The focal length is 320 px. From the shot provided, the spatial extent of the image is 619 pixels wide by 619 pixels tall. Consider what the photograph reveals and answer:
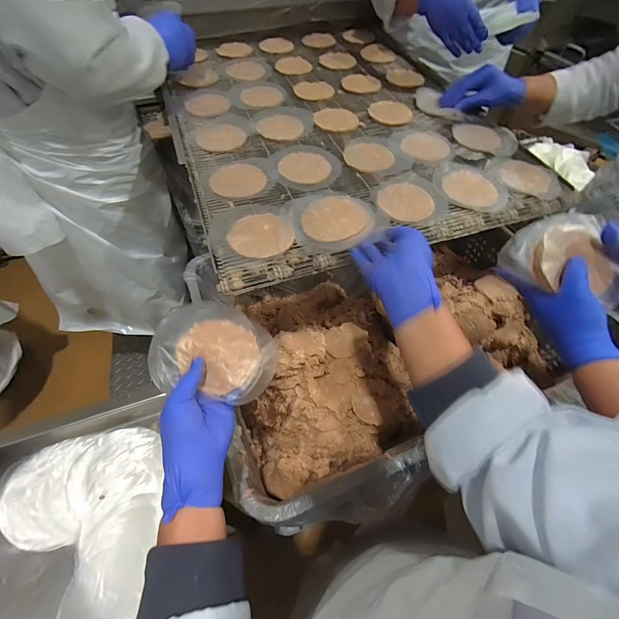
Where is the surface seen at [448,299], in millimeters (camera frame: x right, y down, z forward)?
(295, -20, 673)

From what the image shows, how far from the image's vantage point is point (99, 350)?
1.64 m

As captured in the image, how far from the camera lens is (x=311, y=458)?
548 mm

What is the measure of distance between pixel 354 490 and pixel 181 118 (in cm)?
71.0

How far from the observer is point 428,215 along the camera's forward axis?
0.48 meters

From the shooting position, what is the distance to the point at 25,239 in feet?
2.09

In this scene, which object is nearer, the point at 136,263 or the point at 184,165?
the point at 184,165

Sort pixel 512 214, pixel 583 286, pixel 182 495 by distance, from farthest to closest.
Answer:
pixel 512 214 → pixel 583 286 → pixel 182 495

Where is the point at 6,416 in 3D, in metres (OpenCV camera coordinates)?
(-1.213, 0.430, 1.281)

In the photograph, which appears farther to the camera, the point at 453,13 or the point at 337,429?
the point at 453,13

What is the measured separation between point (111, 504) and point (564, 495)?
1.567 ft

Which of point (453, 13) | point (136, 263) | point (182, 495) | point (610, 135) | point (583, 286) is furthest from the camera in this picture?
point (610, 135)

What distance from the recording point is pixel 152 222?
0.77 metres

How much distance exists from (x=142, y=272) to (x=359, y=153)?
23.67 inches

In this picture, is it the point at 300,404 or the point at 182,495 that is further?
the point at 300,404

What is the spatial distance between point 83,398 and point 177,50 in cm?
156.0

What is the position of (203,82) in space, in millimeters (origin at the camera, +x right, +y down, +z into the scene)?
(-236, -503, 711)

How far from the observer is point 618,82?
0.65 meters

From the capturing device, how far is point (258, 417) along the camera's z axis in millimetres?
587

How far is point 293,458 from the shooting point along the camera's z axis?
529mm

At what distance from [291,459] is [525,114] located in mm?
904

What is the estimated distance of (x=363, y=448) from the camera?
0.55 meters

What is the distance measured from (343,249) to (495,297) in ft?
1.29
